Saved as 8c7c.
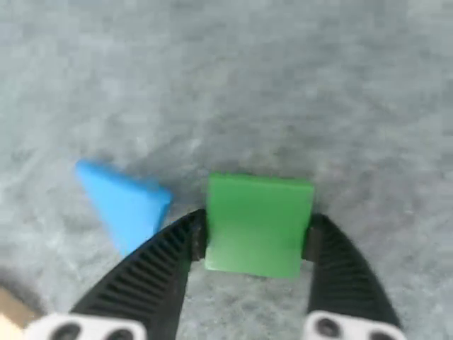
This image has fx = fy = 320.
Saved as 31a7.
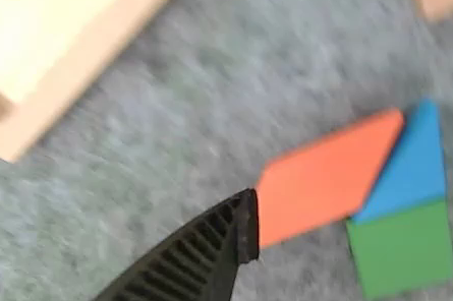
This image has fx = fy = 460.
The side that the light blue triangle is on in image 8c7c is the left.
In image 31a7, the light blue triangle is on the right.
